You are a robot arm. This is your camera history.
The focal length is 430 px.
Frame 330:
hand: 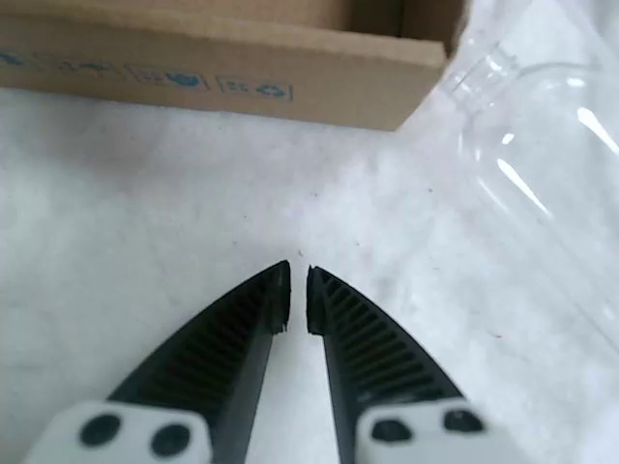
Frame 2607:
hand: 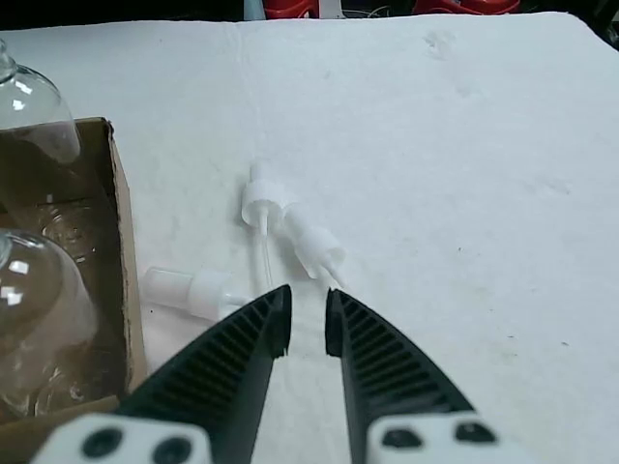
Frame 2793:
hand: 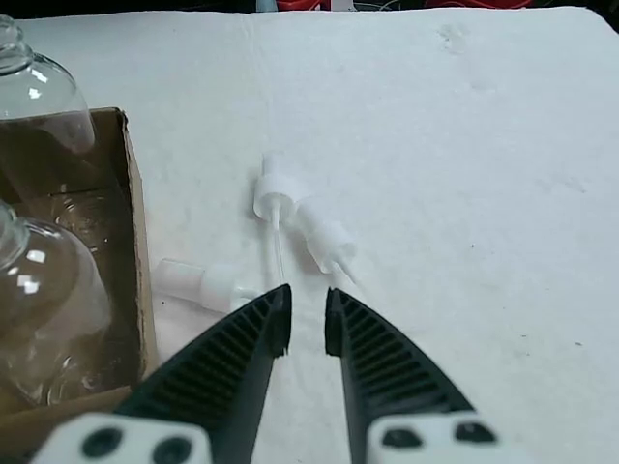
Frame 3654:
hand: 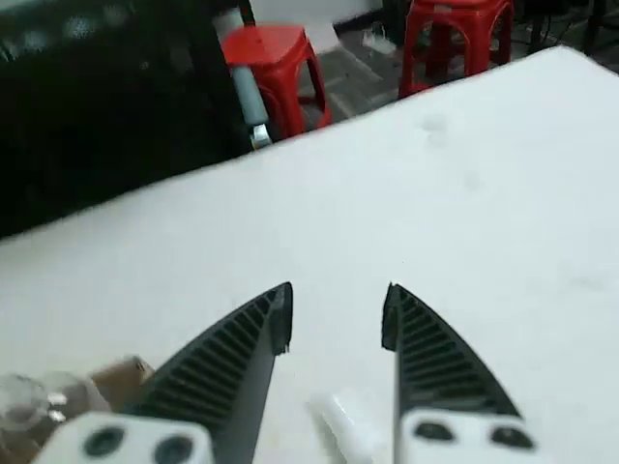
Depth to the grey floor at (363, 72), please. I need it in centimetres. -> 208.4 centimetres
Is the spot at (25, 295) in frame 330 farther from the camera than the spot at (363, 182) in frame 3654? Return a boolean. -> false
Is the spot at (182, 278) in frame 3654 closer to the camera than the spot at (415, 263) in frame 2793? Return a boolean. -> false
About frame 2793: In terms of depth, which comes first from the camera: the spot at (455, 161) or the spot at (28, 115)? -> the spot at (28, 115)
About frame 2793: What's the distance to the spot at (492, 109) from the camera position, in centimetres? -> 35.1 centimetres
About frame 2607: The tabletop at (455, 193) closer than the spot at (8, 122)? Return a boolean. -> false
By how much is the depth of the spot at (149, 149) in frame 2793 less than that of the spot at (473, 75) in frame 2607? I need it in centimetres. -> 10.0 centimetres
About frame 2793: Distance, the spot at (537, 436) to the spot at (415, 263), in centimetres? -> 10.2 centimetres
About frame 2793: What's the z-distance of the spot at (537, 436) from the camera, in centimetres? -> 20.0 centimetres
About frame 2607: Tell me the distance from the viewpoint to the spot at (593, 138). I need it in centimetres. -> 34.9 centimetres
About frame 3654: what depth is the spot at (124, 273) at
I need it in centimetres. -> 39.8 centimetres
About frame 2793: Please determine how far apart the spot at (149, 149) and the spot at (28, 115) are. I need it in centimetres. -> 11.5 centimetres
